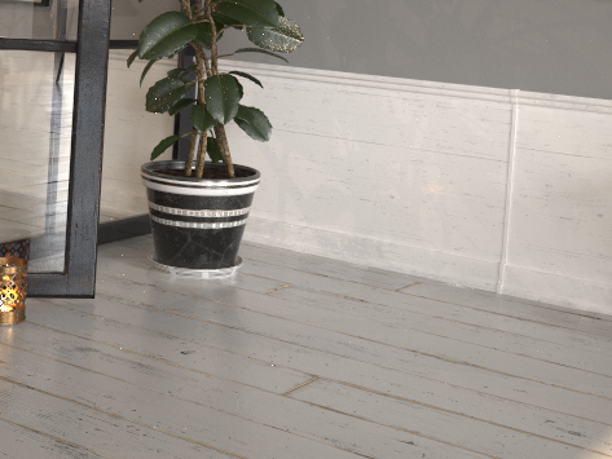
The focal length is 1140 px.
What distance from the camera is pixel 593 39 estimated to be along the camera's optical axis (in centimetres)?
319

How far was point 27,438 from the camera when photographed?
7.01 feet

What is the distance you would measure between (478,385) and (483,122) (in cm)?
104

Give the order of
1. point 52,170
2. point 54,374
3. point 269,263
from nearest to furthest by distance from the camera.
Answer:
1. point 54,374
2. point 52,170
3. point 269,263

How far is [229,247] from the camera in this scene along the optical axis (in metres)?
3.37

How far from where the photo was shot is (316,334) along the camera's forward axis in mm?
2889

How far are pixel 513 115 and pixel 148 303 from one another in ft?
3.87

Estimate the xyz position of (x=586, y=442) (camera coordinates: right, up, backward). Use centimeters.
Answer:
(54, -40, -232)

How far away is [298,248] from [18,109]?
119cm

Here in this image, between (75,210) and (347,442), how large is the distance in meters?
1.08

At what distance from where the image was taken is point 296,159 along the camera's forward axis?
3.76 meters

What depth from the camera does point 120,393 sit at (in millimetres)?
2392

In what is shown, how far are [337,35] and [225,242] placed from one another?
78cm

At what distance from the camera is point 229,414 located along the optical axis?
2325 mm

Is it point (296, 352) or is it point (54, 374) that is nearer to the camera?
point (54, 374)

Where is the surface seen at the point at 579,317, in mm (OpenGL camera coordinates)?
(746, -234, -3222)

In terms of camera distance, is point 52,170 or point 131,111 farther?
point 131,111

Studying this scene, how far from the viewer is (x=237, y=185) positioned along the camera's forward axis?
129 inches

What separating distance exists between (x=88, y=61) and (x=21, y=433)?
1.08 meters

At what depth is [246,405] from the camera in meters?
2.38

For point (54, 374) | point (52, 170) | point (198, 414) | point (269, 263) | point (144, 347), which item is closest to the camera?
point (198, 414)

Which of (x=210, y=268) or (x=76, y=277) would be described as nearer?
(x=76, y=277)

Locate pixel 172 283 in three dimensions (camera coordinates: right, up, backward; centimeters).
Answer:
(-37, -15, -326)
